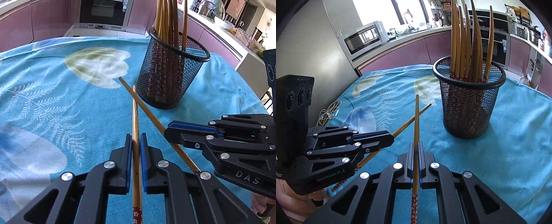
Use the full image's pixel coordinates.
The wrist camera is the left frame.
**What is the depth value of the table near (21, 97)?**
In this image, the depth of the table near (21, 97) is roughly 15.1 cm.

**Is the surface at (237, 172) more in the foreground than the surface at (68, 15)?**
Yes

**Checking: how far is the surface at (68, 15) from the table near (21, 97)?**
The 3D distance between the surface at (68, 15) and the table near (21, 97) comes to 206.7 cm.

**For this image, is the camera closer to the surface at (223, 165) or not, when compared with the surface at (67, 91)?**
Yes

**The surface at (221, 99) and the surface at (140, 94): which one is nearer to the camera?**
Comparing how far the surface at (221, 99) and the surface at (140, 94) are from the camera, the nearer is the surface at (140, 94).

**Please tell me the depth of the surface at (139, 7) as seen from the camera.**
In this image, the depth of the surface at (139, 7) is roughly 176.0 cm.

